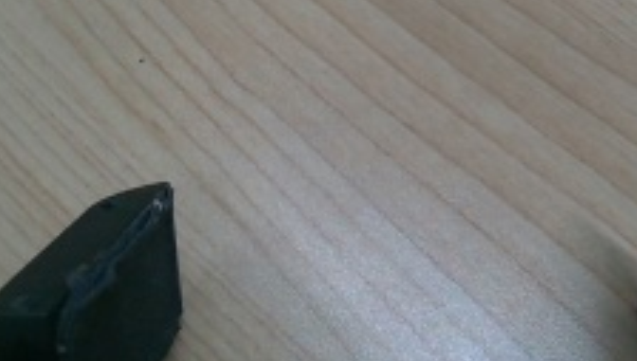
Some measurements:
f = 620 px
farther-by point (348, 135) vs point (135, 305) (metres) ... 0.05
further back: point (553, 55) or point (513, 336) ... point (553, 55)
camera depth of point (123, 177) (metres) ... 0.12
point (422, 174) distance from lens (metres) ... 0.11
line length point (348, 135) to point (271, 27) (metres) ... 0.03
